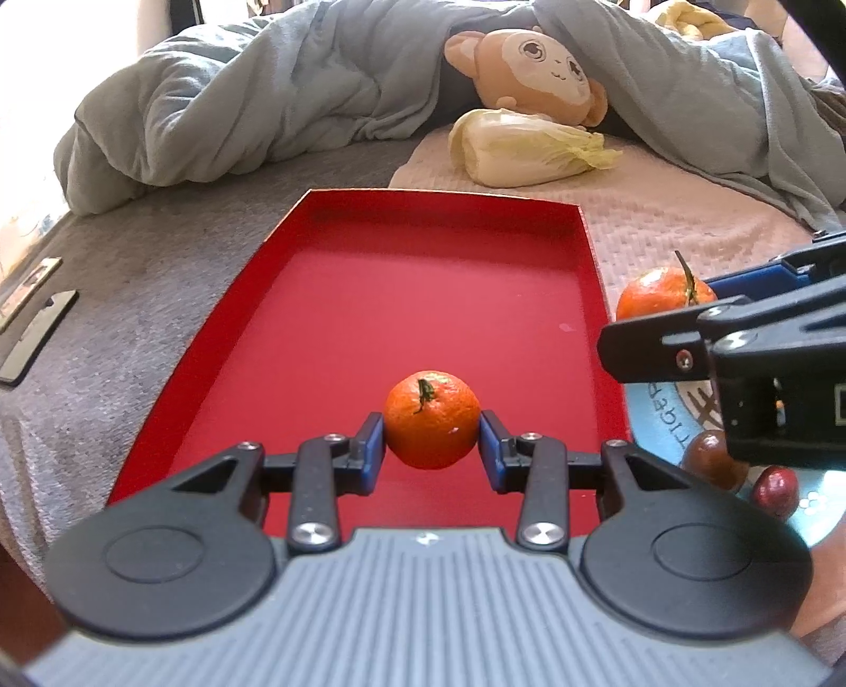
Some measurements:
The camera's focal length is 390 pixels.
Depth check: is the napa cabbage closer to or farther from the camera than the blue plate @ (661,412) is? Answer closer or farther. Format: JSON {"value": "farther"}
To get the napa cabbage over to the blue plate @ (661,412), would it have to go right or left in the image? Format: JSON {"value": "right"}
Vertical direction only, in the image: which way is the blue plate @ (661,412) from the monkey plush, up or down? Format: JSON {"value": "down"}
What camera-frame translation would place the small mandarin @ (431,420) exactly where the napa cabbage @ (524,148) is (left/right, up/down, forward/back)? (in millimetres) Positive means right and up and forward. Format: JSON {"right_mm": 95, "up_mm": 212, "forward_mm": 224}
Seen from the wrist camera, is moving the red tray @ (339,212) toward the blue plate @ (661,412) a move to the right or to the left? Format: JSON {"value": "right"}
